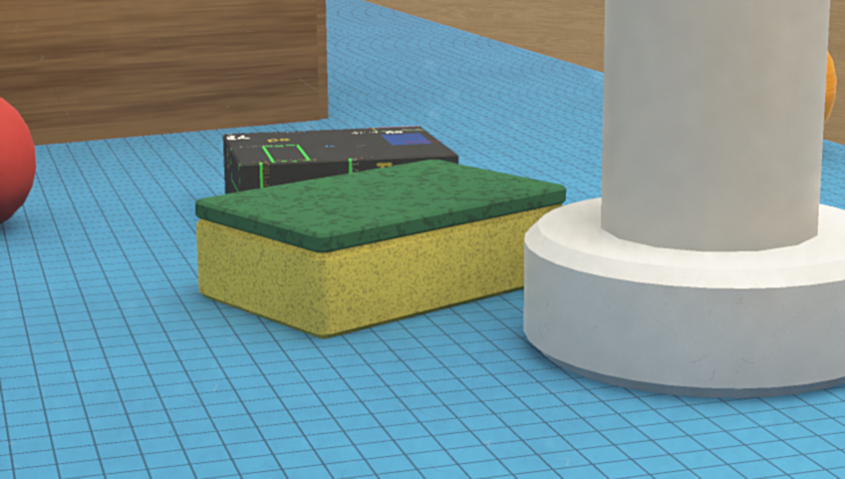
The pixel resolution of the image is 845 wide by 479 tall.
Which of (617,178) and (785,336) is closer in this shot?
(785,336)

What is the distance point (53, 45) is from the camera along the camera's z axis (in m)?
0.787

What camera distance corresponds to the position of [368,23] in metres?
1.389

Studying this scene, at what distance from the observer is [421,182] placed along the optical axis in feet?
1.738

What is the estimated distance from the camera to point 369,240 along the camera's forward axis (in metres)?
0.468

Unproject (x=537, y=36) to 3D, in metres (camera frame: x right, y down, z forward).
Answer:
(0.310, -0.547, 4.220)

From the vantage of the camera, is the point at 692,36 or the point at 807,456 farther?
the point at 692,36

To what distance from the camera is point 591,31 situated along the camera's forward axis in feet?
13.604

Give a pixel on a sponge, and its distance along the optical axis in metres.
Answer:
[369, 244], 0.470 metres

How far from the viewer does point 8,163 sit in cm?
58.2

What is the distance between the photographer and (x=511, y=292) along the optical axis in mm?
515

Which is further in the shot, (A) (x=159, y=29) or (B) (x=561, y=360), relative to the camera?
(A) (x=159, y=29)

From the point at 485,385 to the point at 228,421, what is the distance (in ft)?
0.235

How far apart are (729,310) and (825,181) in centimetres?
30.7

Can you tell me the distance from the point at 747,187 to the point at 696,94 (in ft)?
0.094

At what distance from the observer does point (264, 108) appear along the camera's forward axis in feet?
2.782

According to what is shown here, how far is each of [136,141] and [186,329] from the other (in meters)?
0.345

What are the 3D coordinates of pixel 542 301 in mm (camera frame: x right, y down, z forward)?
(34, 17, 437)
